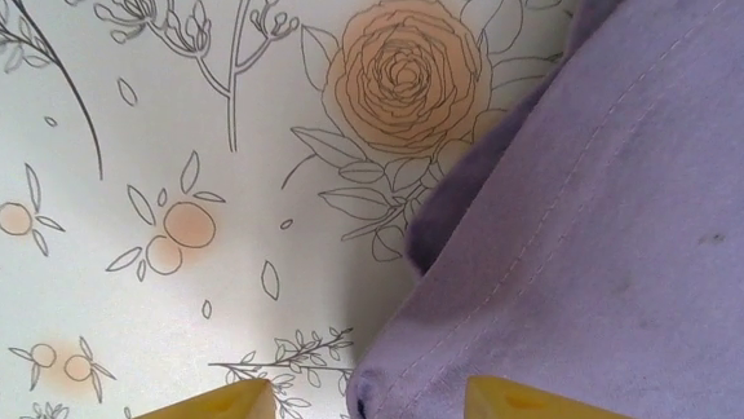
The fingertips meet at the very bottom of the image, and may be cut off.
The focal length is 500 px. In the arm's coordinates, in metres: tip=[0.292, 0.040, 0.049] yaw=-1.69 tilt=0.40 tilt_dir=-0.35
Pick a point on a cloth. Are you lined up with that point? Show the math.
Cloth: at (598, 276)
Going straight down, the gripper lands at: (359, 354)
Gap right in the image ≈ 0.059 m
Gap up in the image ≈ 0.016 m
Image right, in the arm's axes = (cos(yaw), sin(yaw)) = (cos(-1.69), sin(-1.69)) = (-0.119, -0.993)
Image up, in the arm's axes = (-sin(yaw), cos(yaw)) = (0.993, -0.119)
Move = gap right × image right + gap up × image up = 0.059 × (-0.119, -0.993) + 0.016 × (0.993, -0.119) = (0.009, -0.060) m
Goal = tip + move = (0.292, 0.040) + (0.009, -0.060) = (0.301, -0.020) m
Distance to move = √(0.009² + (-0.060)²) = 0.061 m
Lined up (within 0.02 m)? 0.061 ≥ 0.02, so no
